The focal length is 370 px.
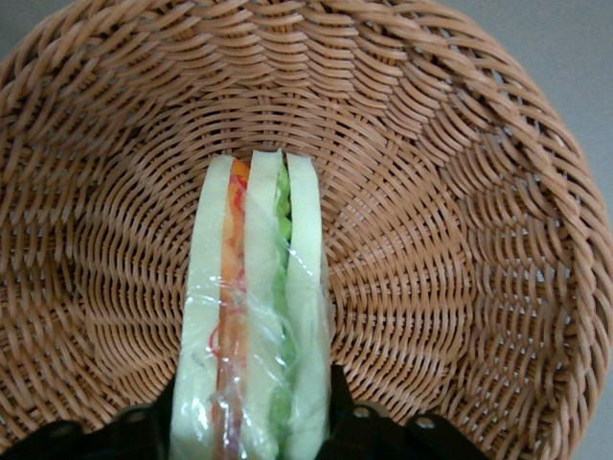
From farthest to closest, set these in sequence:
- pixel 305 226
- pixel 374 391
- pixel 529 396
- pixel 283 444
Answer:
pixel 374 391, pixel 529 396, pixel 305 226, pixel 283 444

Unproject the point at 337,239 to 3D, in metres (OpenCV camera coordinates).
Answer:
(0.014, 0.002, 0.186)

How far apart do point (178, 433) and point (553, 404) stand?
15.1 centimetres

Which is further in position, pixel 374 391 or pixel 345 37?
pixel 374 391

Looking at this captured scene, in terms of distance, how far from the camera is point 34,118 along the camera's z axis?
0.511 feet

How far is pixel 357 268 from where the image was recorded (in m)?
0.188

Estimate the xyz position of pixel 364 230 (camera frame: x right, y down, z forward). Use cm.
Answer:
(2.7, -0.2, 18.4)

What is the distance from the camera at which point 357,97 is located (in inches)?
6.60

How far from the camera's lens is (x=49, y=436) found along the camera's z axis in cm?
9.9

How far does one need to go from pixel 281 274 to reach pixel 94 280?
13.1cm

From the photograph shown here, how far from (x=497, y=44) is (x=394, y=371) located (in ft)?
0.520

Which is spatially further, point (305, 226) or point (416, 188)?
point (416, 188)

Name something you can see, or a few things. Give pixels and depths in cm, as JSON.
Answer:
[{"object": "sandwich", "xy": [255, 316], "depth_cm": 12.1}, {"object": "basket", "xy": [461, 219], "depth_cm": 18.2}]

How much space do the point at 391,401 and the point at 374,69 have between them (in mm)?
170

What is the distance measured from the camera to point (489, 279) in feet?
0.595

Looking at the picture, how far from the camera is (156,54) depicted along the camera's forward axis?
0.506ft

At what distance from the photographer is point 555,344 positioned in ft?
0.518

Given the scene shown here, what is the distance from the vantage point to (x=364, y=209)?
0.181 meters
